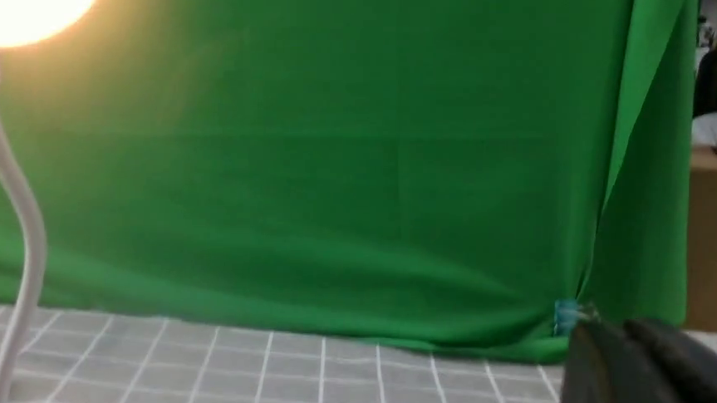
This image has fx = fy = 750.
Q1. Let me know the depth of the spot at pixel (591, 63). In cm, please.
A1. It's roughly 61.6 cm from the lens.

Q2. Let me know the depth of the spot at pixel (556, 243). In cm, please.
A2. It's roughly 66.1 cm from the lens.

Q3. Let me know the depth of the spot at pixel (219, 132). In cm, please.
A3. It's roughly 64.5 cm from the lens.

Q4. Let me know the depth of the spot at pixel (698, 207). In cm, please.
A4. It's roughly 74.0 cm from the lens.

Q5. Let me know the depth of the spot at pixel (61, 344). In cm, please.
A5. It's roughly 60.6 cm from the lens.

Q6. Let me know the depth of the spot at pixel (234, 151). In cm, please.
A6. It's roughly 64.9 cm from the lens.

